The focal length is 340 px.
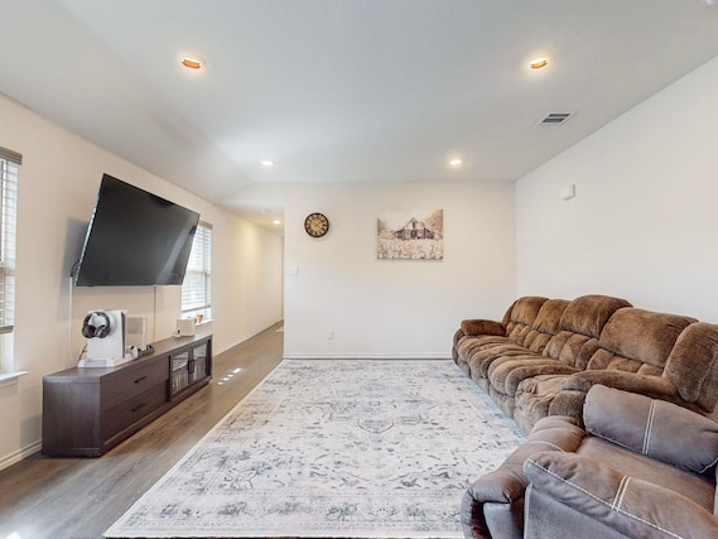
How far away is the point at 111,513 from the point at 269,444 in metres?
0.90

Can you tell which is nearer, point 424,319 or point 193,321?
point 193,321

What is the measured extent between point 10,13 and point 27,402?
2.24 m

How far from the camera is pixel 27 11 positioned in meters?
1.69

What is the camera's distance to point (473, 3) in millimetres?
1687

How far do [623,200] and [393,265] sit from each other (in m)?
2.71

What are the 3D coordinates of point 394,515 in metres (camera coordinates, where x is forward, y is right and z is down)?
(1.67, 0.17, 1.20)

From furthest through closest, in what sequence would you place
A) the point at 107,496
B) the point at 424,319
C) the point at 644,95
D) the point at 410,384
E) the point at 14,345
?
1. the point at 424,319
2. the point at 410,384
3. the point at 644,95
4. the point at 14,345
5. the point at 107,496

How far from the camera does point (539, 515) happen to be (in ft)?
3.36

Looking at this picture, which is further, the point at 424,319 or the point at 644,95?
the point at 424,319

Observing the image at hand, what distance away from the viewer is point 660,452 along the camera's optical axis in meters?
1.44

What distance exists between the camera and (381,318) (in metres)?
4.88

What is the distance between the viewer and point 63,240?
8.26 ft

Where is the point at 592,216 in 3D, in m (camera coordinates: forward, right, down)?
(3.28, 2.22, -0.50)

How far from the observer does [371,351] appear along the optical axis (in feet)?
16.0

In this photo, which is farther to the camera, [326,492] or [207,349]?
[207,349]

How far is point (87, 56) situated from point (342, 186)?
319 cm

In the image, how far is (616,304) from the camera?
2.69 metres

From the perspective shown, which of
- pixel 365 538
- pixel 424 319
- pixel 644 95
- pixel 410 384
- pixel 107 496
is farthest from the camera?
pixel 424 319

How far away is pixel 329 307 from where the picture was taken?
16.1 feet

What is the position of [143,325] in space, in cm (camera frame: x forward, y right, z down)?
(295, -185, 48)

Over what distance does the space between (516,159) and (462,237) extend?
127 centimetres

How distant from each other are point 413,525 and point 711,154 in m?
2.79
